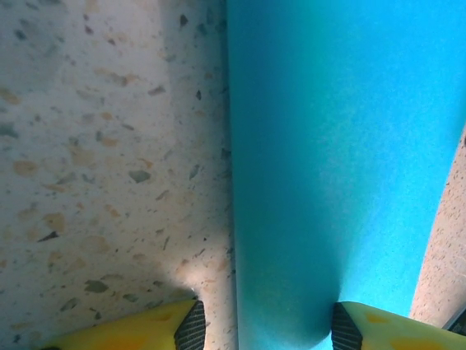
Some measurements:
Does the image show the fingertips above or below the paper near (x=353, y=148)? below
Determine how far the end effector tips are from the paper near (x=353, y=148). 53 millimeters
